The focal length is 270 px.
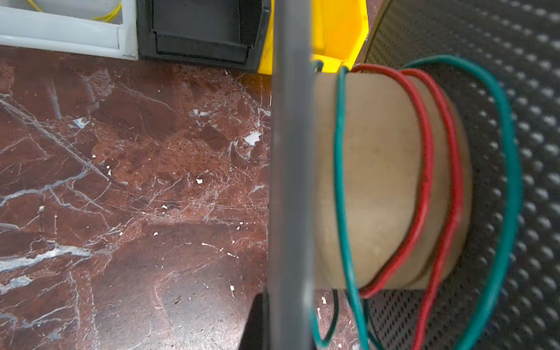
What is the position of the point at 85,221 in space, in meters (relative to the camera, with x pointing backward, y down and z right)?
(-0.259, 0.040, -0.182)

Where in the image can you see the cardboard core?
(380, 164)

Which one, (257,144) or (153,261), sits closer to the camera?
(153,261)

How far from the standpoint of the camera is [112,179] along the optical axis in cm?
26.9

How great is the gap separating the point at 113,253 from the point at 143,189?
0.061 m

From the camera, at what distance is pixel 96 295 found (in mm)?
259

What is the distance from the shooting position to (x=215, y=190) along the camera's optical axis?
0.306m

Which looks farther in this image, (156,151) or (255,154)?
(255,154)

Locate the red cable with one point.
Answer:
(426, 164)

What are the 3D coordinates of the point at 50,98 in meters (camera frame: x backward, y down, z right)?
(-0.252, -0.068, -0.217)

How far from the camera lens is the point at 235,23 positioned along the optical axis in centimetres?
32.5

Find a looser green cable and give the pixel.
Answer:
[339, 164]

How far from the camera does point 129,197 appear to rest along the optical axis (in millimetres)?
273

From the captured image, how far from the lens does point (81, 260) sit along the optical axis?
25.6 cm

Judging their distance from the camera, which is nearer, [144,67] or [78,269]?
[78,269]

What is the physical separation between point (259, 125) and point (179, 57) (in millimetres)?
113

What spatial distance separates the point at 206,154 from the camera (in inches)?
12.02

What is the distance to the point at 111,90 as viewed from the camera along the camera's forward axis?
272 mm

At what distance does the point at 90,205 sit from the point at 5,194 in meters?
0.063

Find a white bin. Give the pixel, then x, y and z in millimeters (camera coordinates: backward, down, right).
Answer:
[51, 33], at (-223, -114, -196)

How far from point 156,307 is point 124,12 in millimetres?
258
